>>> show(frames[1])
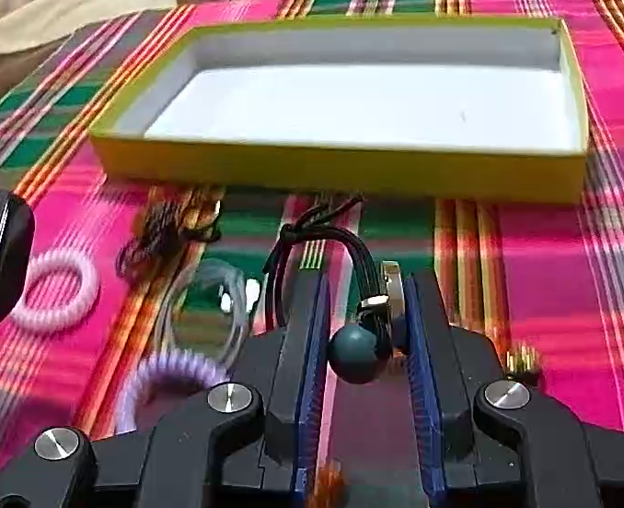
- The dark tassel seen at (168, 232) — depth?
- 27.4 centimeters
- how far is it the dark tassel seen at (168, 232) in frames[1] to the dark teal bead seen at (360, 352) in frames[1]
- 17.6 centimeters
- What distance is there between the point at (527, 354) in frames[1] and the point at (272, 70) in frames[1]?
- 28.9 centimeters
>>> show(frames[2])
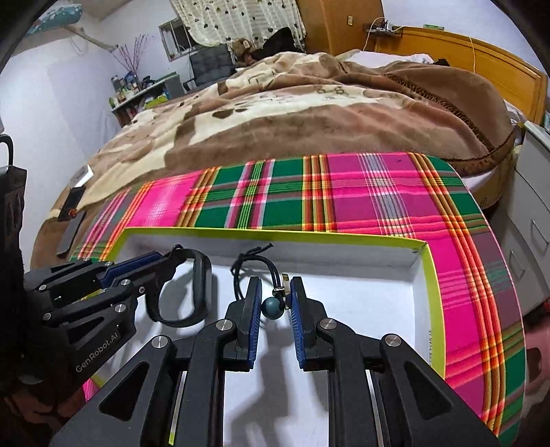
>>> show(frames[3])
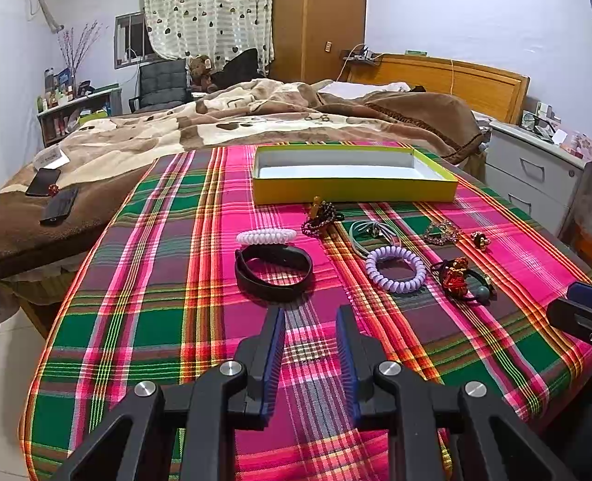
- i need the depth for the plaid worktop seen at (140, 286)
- 21.8 centimeters
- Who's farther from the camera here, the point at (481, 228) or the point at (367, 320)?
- the point at (481, 228)
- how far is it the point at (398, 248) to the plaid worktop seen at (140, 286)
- 23.2 centimeters
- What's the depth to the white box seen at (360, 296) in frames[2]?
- 13.4 centimeters
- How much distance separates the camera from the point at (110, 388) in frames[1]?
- 23.1 centimeters
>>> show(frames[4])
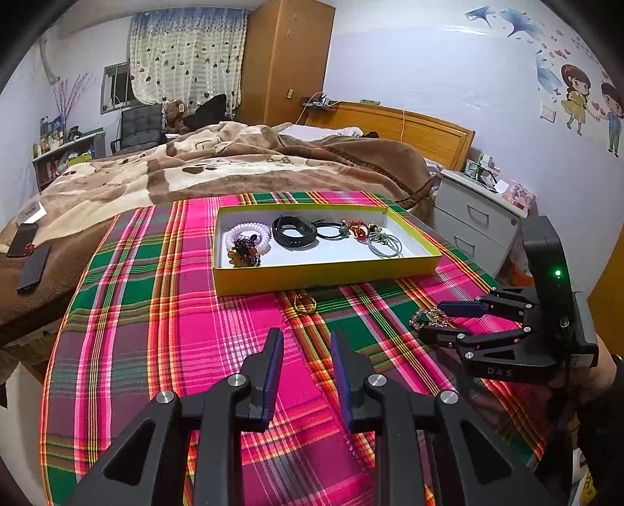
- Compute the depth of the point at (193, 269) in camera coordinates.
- 24.9 centimeters
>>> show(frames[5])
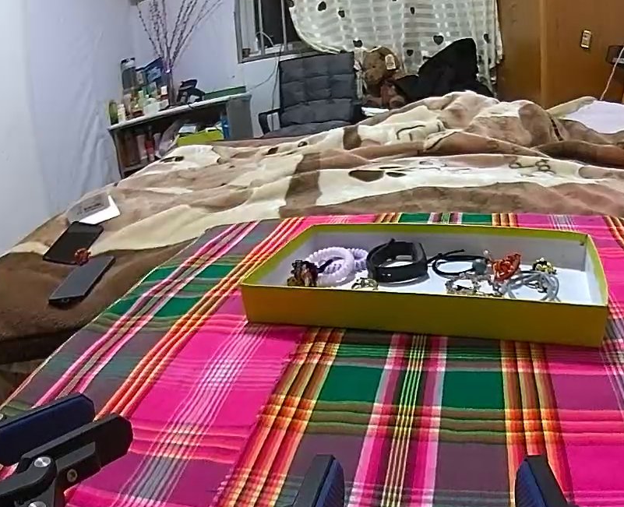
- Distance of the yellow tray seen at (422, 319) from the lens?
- 32.9 centimeters
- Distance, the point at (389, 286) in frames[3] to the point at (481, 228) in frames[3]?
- 19.3 centimeters
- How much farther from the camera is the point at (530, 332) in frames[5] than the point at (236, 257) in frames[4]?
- 3.9 centimeters
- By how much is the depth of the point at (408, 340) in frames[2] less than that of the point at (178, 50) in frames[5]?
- 265.7 centimeters
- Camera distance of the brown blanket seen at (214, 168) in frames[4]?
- 73.2 centimeters
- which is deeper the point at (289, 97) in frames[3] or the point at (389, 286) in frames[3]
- the point at (289, 97) in frames[3]
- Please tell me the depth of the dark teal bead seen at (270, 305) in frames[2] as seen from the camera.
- 12.5 centimeters
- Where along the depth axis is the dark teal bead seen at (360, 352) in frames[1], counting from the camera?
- 12.1 centimeters
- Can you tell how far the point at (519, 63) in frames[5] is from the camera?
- 218.7 centimeters
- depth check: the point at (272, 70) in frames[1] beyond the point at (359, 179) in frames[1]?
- yep
